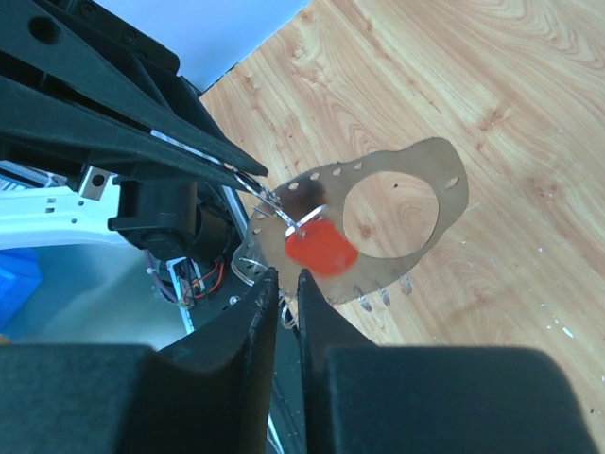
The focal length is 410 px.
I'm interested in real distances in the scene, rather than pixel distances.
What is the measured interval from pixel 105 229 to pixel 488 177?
0.368m

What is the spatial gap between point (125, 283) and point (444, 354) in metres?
0.604

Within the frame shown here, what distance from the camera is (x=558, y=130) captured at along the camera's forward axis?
0.372 meters

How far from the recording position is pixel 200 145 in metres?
0.138

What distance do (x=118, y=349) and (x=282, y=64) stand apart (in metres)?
0.578

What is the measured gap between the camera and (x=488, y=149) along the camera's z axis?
1.300 ft

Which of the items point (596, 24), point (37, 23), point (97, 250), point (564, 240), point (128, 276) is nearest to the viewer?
point (37, 23)

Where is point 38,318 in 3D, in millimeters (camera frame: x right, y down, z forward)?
(-418, 145, 641)

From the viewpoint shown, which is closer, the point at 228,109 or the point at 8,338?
the point at 228,109

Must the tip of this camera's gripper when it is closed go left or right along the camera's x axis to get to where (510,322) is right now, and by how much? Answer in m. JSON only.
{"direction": "right", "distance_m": 0.183}

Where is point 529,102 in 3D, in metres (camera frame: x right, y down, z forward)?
(0.221, -0.121, 0.391)

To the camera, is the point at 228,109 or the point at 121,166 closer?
the point at 121,166

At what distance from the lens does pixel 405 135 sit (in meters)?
0.443

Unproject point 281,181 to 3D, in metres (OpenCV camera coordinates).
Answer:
(-0.026, -0.057, 0.507)

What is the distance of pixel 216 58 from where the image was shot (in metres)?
0.664

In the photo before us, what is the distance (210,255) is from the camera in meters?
0.476

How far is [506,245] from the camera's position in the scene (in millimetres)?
363

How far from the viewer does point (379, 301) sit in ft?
1.316

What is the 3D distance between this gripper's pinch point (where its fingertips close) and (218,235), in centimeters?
33.3

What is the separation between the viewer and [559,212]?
352 mm

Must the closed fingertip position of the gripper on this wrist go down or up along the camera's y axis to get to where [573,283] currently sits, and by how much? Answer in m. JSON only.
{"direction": "down", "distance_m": 0.028}

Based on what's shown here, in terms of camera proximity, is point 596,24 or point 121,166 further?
point 596,24

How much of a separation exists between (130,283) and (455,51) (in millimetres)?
506

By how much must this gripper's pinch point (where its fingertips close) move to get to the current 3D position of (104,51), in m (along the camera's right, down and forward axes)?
(-0.072, -0.087, 0.008)

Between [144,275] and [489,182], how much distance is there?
44.7cm

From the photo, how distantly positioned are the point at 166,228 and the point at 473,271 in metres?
0.286

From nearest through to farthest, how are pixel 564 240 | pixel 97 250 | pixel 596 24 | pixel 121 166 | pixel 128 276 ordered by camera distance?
pixel 121 166
pixel 564 240
pixel 596 24
pixel 128 276
pixel 97 250
